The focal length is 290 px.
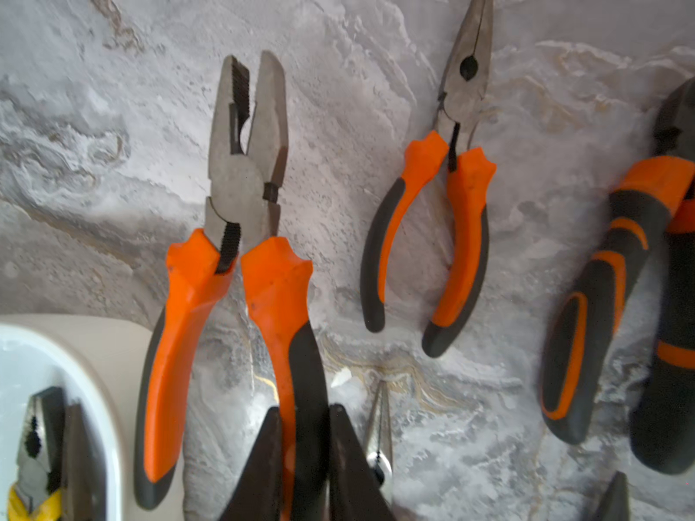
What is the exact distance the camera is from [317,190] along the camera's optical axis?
6.17 inches

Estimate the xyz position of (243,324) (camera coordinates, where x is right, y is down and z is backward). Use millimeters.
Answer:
(-59, 33, -157)

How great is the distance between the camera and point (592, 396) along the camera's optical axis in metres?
0.136

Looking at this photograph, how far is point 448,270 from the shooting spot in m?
0.157

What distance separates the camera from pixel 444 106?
0.140 m

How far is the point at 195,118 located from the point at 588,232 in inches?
8.33

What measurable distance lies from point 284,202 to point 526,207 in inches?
4.81

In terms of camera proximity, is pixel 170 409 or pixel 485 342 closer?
pixel 170 409

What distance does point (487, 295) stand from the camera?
15.8cm

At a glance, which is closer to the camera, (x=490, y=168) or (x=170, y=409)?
(x=170, y=409)

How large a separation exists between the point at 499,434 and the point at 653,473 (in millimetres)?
69

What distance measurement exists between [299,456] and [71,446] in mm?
171

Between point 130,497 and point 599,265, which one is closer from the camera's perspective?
point 130,497

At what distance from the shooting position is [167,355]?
9.2 centimetres

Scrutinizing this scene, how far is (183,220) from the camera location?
15.7cm

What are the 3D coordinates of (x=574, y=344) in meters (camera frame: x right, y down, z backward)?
(0.096, 0.034, -0.140)

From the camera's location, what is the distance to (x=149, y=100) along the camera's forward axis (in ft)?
0.513

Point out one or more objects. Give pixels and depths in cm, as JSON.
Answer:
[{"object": "orange pliers", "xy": [223, 253], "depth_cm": 9.1}, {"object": "tabletop", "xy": [42, 135], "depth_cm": 15.7}]
